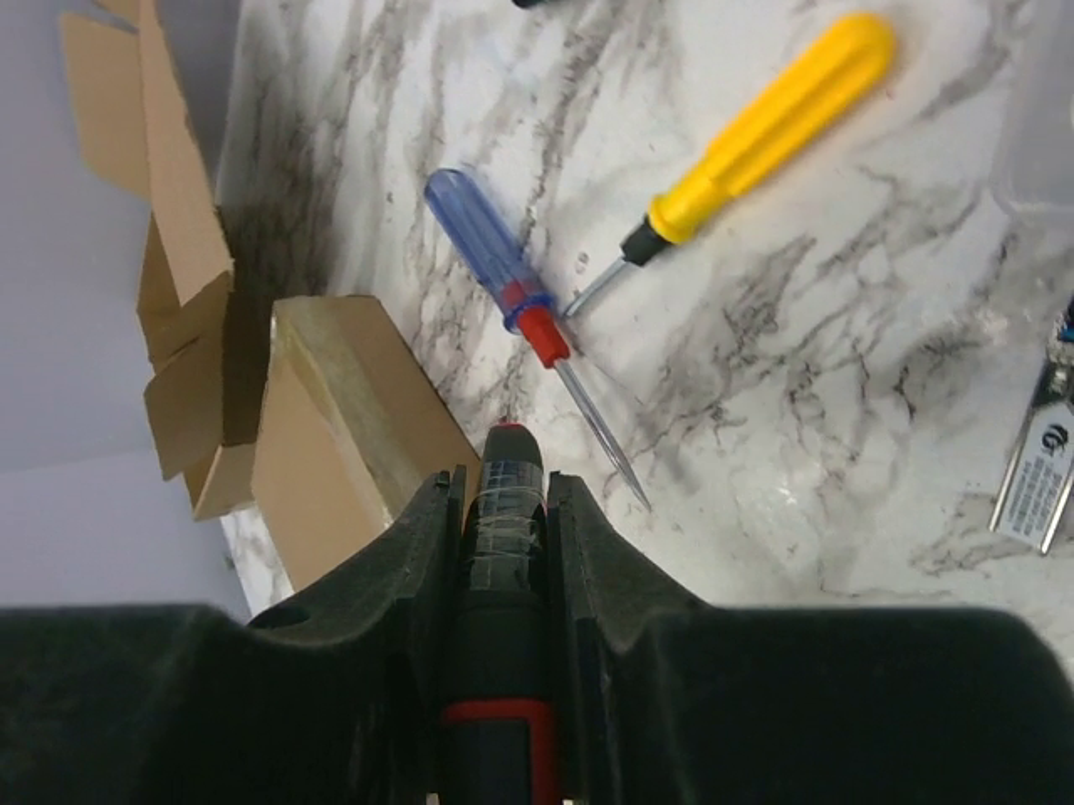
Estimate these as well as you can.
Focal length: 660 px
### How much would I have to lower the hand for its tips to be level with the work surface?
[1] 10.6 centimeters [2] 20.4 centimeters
1

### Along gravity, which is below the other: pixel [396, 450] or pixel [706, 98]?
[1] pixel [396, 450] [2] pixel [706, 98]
2

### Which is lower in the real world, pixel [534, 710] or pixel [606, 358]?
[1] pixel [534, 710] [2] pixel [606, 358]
2

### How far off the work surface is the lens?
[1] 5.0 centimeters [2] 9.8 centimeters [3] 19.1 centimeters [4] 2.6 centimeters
3

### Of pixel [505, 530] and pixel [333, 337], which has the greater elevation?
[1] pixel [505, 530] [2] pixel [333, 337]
1

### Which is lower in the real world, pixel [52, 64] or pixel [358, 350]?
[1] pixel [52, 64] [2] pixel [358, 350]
2

